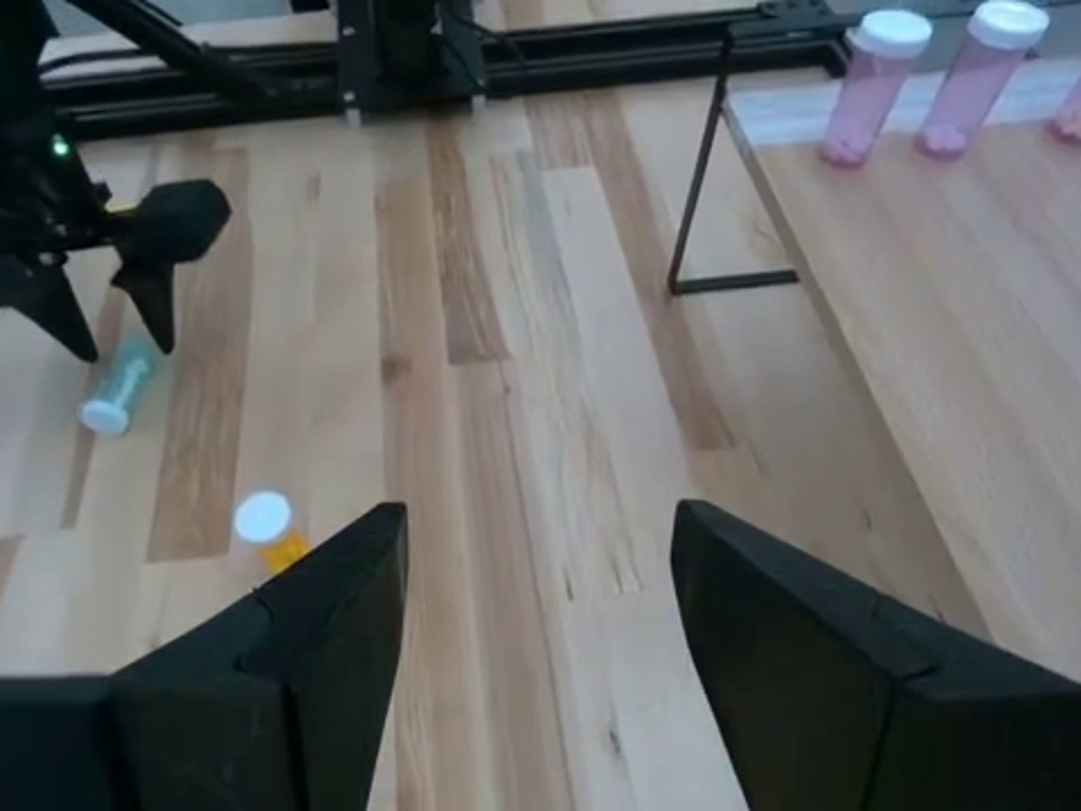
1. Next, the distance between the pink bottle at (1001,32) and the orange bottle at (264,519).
about 376 mm
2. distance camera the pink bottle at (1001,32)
about 292 mm
